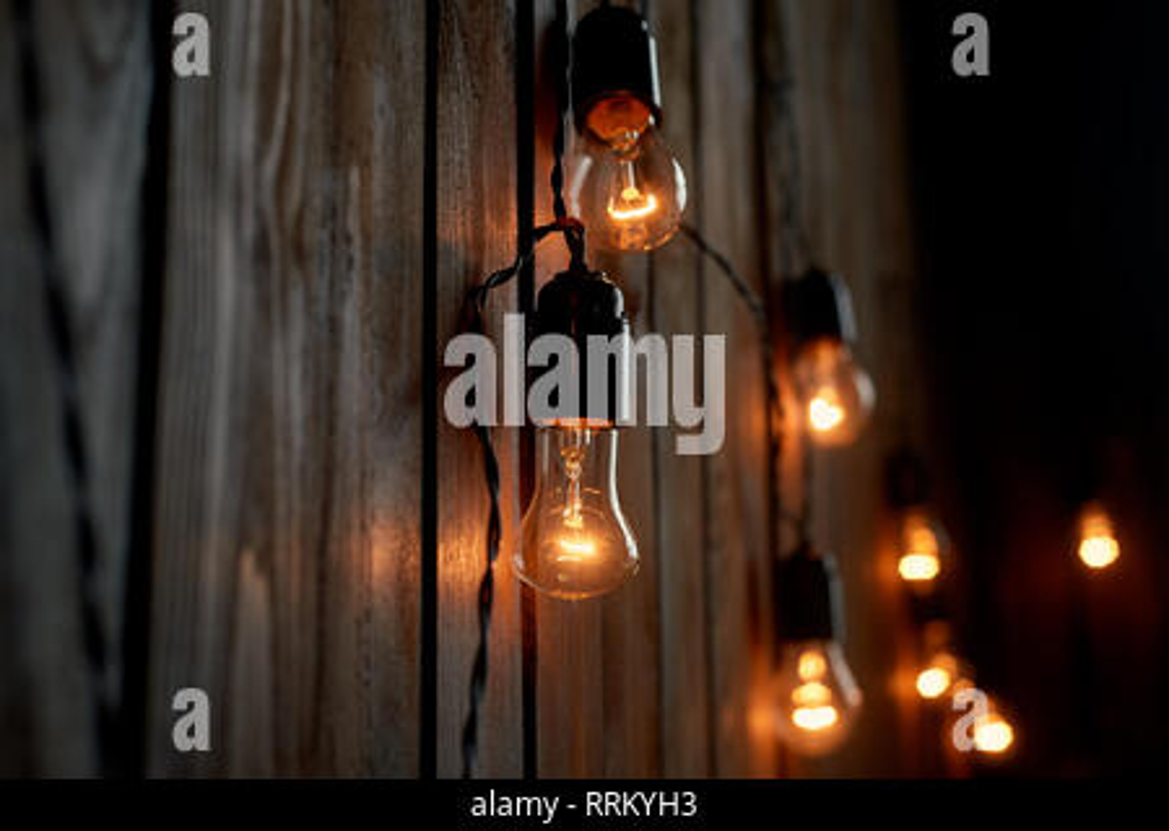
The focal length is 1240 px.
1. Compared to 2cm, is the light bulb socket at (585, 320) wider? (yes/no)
Yes
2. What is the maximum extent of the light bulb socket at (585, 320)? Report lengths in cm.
Approximately 7.2cm
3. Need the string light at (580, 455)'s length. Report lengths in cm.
Approximately 15.2cm
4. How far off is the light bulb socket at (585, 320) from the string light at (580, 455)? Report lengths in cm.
Approximately 7.0cm
